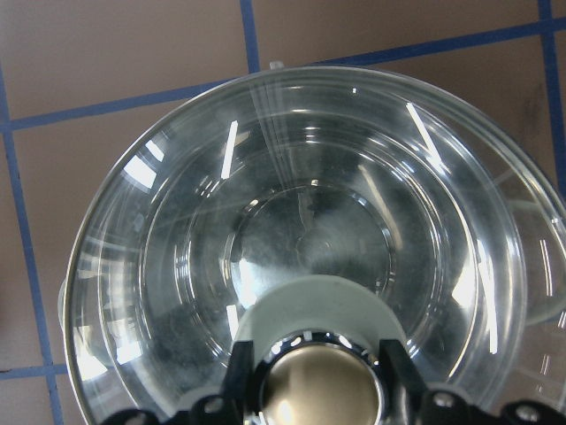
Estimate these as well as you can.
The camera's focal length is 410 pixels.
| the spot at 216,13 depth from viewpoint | 357 millimetres |
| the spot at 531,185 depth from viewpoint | 188 millimetres |
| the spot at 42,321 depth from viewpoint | 392 millimetres |
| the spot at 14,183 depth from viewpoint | 387 millimetres |
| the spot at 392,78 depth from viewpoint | 199 millimetres |
